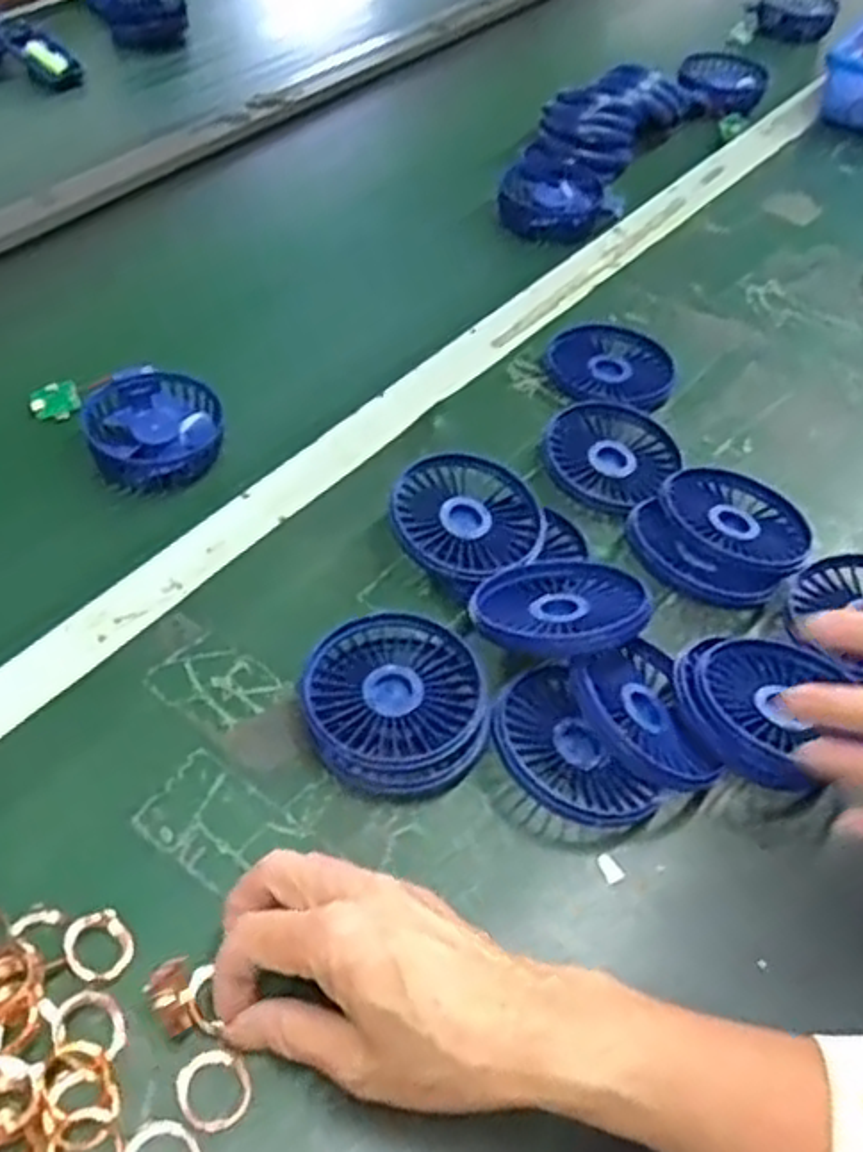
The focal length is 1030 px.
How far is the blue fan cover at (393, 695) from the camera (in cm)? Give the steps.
Edge pixels: (300, 707), (488, 707)
Actual span: about 9.4 cm
Span in pixels = 488 - 300 = 188 px
Distance = focal length * actual span / span in pixels = 1030 * 9.4 / 188 = 51.5 cm
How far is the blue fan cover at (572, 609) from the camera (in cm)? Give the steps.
Edge pixels: (468, 609), (652, 609)
Actual span: about 9.4 cm
Span in pixels = 652 - 468 = 184 px
Distance = focal length * actual span / span in pixels = 1030 * 9.4 / 184 = 52.6 cm
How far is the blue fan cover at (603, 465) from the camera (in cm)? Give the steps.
Edge pixels: (542, 457), (681, 457)
Actual span: about 8.7 cm
Span in pixels = 681 - 542 = 139 px
Distance = focal length * actual span / span in pixels = 1030 * 8.7 / 139 = 64.5 cm
